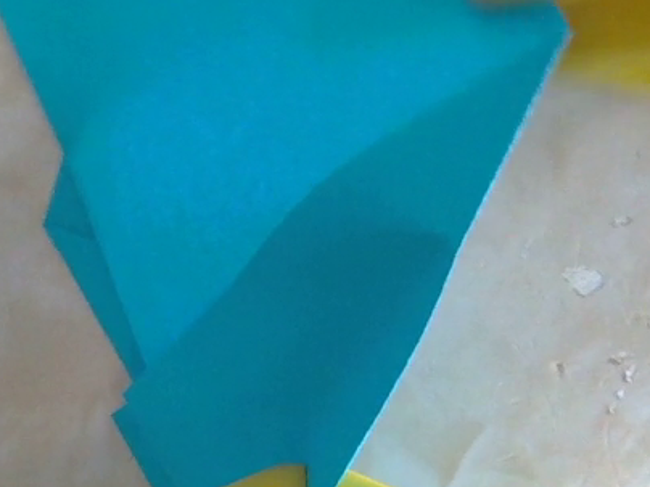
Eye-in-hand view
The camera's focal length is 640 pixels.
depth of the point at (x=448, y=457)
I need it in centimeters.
12.5
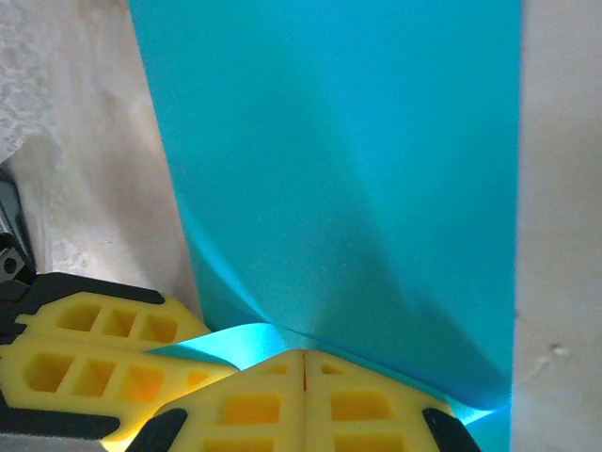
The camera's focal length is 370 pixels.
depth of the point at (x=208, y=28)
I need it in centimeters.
9.0
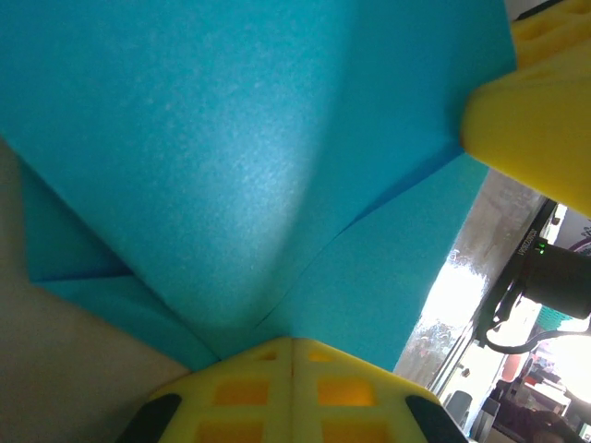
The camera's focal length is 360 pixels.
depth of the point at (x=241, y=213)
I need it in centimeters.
6.9
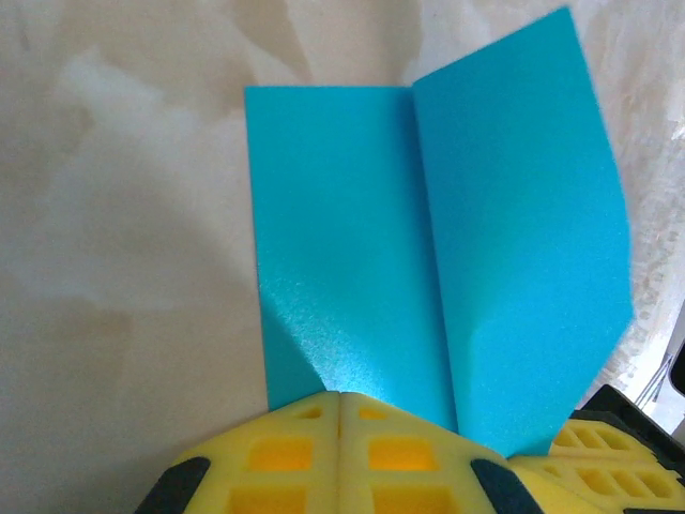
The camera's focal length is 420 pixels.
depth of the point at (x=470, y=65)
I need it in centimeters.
6.7
